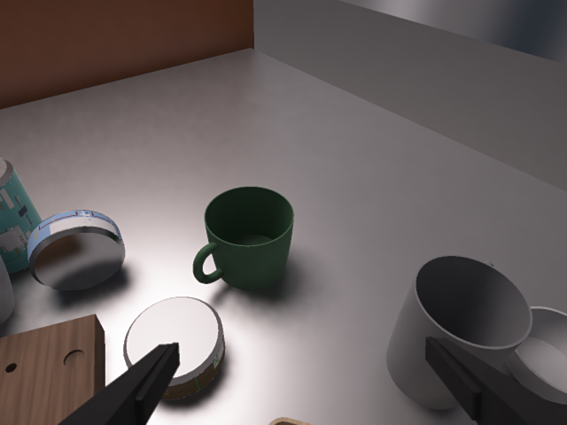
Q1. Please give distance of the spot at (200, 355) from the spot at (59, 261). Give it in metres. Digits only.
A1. 0.17

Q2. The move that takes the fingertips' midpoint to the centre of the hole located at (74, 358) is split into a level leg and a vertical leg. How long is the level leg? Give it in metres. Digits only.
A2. 0.19

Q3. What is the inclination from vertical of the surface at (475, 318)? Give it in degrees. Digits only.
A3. 1

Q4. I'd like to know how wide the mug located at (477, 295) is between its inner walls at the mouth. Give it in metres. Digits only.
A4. 0.08

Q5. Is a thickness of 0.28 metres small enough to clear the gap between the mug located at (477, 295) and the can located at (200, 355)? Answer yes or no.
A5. no

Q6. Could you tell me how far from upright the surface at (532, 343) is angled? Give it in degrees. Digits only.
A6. 90

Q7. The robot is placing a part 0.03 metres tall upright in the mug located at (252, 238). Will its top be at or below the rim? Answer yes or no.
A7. yes

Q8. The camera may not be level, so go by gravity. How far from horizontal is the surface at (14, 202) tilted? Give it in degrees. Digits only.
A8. 90

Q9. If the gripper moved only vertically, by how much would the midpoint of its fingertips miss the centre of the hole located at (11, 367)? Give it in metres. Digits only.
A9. 0.23

